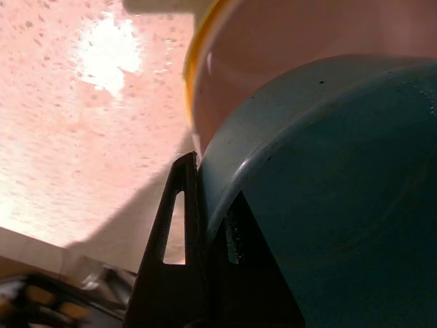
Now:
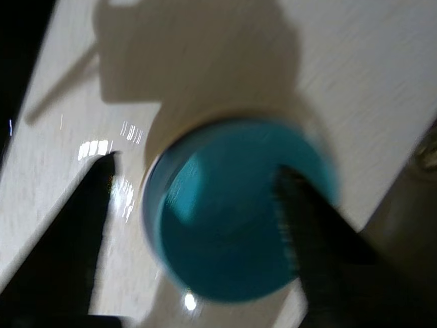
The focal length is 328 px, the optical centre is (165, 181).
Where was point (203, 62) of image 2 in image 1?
out of view
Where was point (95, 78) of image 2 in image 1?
out of view
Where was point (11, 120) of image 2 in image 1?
out of view
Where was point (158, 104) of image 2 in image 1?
out of view
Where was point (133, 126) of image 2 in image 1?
out of view
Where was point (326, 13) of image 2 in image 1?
out of view
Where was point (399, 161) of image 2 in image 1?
out of view
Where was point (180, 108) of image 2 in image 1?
out of view
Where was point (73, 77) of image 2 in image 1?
out of view
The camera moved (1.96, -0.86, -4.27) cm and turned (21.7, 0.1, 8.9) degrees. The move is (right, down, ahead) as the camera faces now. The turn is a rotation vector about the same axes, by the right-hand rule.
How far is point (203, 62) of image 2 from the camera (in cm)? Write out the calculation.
In image 1: out of view, so can't triangulate
Estimated depth: about 22.4 cm
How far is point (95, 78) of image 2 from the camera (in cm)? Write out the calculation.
In image 1: out of view, so can't triangulate
Estimated depth: about 21.9 cm
